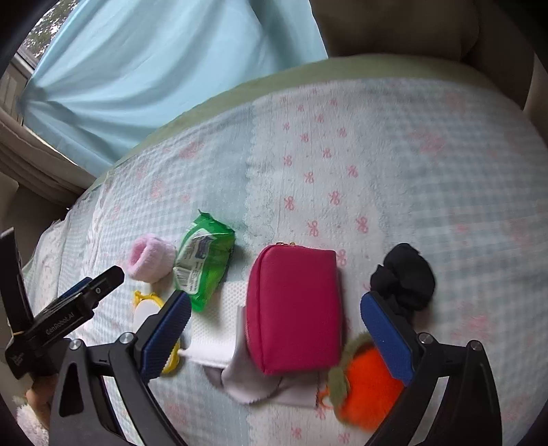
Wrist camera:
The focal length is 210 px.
### dist the orange plush located at (x=368, y=394) to the spot at pixel (x=455, y=235), in centimeters?
My estimate is 15.7 cm.

### In this picture, how far from the camera is the orange plush located at (x=368, y=394), in centimeters?
The orange plush located at (x=368, y=394) sits about 9.5 cm away.

### The spot at pixel (x=244, y=343) and the spot at pixel (x=249, y=217): how much farther off is the second one, in centimeters?
Around 9.4 cm deeper.

### Where along the depth axis is the spot at pixel (x=137, y=135), counting from the camera, in centimeters?
69.7 cm.

### Could you check which is nearer to the camera, the spot at pixel (x=333, y=64) or the spot at pixel (x=455, y=235)?
I'd say the spot at pixel (x=455, y=235).

